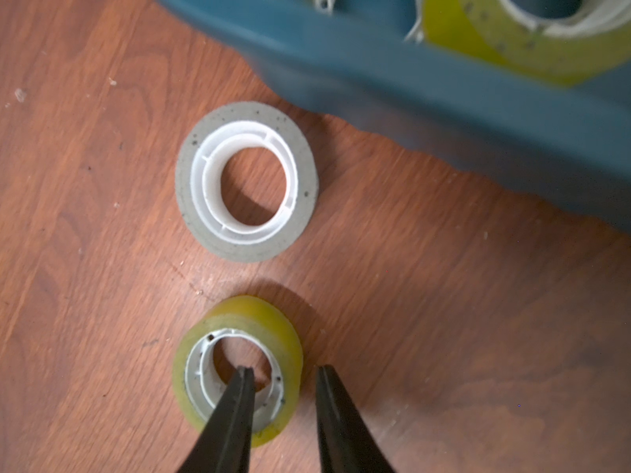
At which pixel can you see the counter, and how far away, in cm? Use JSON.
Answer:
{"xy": [43, 205], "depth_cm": 10.7}

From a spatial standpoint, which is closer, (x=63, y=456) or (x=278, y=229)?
(x=278, y=229)

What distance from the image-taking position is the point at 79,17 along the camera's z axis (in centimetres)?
9.8

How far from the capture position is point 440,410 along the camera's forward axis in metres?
0.104

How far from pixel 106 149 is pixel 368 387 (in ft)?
0.456

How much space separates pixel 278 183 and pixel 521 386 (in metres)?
0.109

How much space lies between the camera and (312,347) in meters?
0.104

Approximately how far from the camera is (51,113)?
0.103 meters

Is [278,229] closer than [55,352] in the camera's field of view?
Yes

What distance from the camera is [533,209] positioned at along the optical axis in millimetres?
96

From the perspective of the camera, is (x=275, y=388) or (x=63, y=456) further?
(x=63, y=456)

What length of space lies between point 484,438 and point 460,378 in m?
0.023

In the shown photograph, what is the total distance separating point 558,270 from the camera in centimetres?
9.7

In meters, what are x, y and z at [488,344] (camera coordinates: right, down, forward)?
(0.060, 0.035, 0.100)

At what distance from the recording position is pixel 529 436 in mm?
103

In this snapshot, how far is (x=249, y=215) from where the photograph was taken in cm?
10.0

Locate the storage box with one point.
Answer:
(453,102)

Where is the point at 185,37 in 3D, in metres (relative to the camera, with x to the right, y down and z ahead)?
(-0.050, -0.071, 0.097)

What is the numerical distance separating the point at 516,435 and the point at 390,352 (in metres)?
0.051

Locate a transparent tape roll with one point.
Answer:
[249,315]
